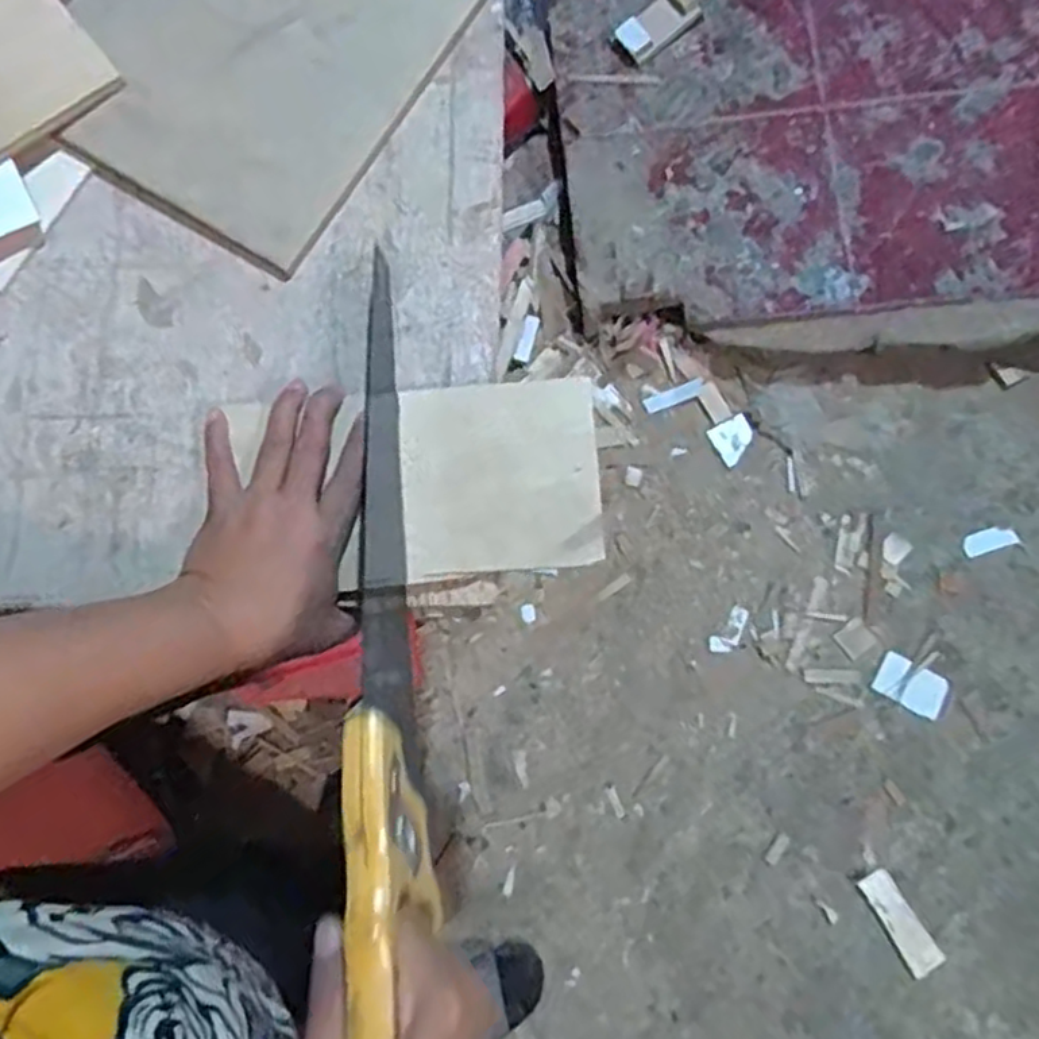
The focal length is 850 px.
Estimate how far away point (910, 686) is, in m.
1.130
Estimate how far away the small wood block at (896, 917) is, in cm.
107.2
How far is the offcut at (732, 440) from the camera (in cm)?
123.2
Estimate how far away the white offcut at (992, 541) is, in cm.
115.8
